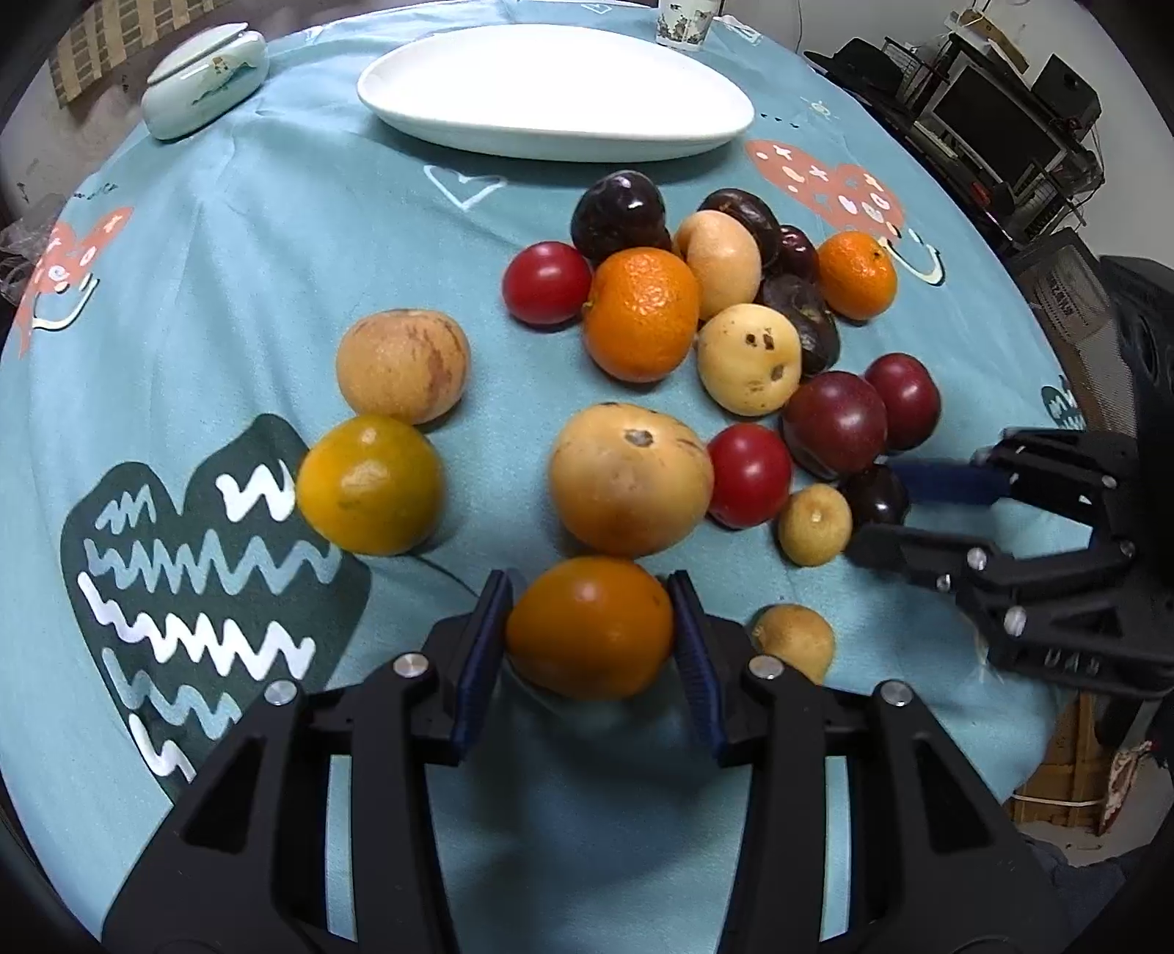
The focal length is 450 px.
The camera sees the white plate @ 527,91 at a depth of 22.4 cm.
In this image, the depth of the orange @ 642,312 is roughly 12.7 cm.
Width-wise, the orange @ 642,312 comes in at 3.4 cm.
